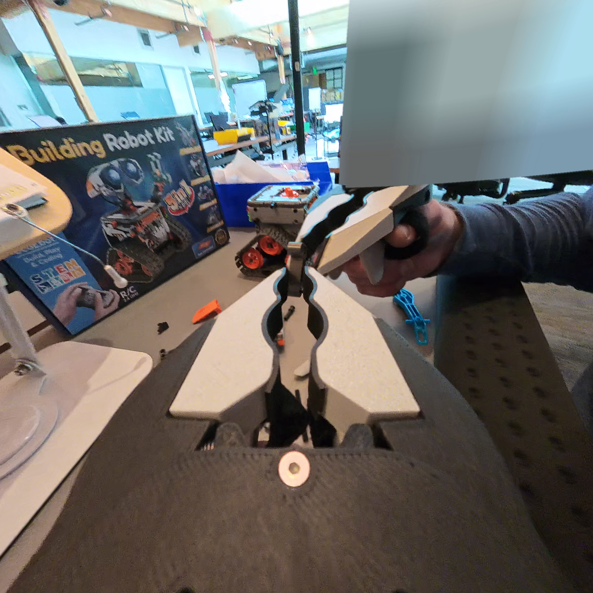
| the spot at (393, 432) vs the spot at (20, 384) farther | the spot at (20, 384) |
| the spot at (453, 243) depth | 0.258 m |
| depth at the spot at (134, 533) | 0.041 m |
